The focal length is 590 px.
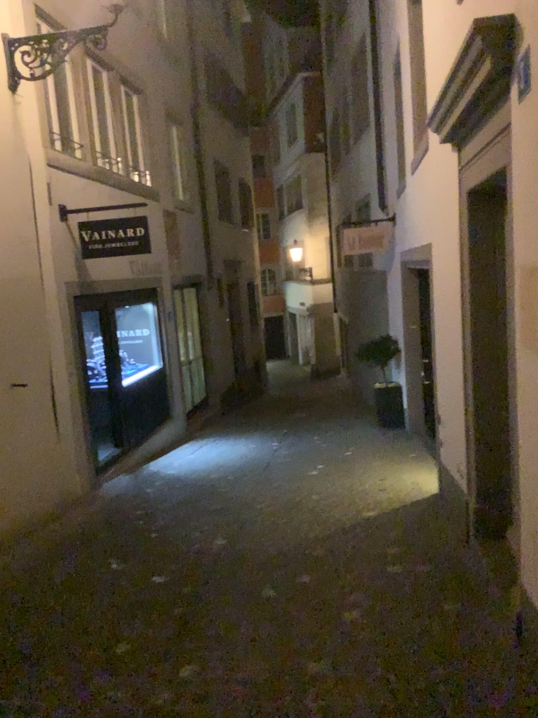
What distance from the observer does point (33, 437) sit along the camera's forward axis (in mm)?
4801

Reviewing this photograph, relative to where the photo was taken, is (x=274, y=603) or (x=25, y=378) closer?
(x=274, y=603)

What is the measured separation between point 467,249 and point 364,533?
223 centimetres

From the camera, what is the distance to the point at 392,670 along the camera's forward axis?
2.66m

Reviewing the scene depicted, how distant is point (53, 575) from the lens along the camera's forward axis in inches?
153

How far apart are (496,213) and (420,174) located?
3.44 feet

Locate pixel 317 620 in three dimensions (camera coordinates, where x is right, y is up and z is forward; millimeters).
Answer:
(264, -1453, 3189)

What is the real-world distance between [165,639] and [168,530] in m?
1.69

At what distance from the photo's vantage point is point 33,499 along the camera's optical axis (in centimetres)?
473

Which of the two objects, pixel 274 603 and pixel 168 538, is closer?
pixel 274 603

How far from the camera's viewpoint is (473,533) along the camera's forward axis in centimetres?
414

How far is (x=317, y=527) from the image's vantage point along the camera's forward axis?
473cm

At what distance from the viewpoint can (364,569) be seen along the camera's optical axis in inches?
151

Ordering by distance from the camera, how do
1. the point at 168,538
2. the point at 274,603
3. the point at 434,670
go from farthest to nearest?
the point at 168,538
the point at 274,603
the point at 434,670

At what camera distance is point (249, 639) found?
3.04 m

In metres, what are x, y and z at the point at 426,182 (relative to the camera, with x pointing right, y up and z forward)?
(1.18, 1.26, 4.40)

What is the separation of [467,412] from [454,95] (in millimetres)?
2059

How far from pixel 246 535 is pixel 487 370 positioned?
2.22 metres

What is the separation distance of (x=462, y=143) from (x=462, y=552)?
259 centimetres

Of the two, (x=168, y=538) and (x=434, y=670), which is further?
(x=168, y=538)

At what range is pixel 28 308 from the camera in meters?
4.78

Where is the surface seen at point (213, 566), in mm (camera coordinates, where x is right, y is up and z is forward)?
(-375, -1474, 4035)

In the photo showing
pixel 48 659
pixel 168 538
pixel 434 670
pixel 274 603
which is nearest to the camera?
pixel 434 670
